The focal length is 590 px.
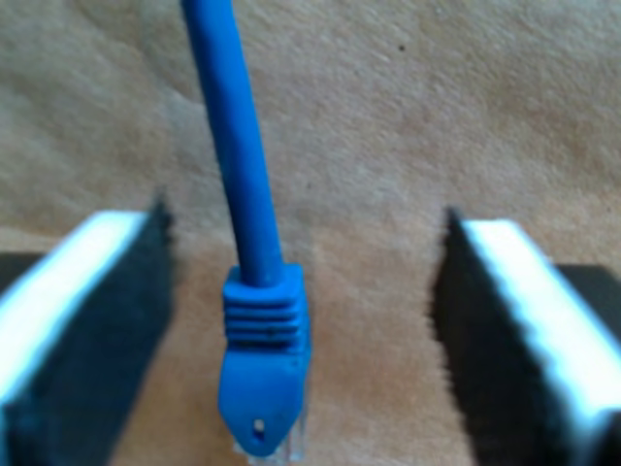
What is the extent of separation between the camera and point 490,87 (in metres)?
0.097

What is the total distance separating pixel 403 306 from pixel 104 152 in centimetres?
5.8

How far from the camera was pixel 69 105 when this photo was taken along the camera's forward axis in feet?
0.303

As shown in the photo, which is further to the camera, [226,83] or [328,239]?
[328,239]

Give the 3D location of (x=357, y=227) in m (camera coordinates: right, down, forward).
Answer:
(0.007, -0.001, 0.104)

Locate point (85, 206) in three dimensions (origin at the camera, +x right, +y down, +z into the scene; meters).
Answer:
(-0.038, -0.004, 0.098)

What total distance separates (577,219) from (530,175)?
0.013m

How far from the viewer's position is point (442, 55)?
3.71 inches

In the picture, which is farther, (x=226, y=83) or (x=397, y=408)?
(x=397, y=408)

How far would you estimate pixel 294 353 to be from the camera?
0.091 m

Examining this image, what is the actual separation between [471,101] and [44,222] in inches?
2.88

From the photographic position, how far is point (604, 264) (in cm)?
11.0

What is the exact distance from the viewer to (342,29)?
9.2cm

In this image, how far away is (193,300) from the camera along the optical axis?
105 mm

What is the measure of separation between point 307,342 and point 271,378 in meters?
0.011

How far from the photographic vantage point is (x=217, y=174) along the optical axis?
98mm

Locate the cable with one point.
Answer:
[238,194]
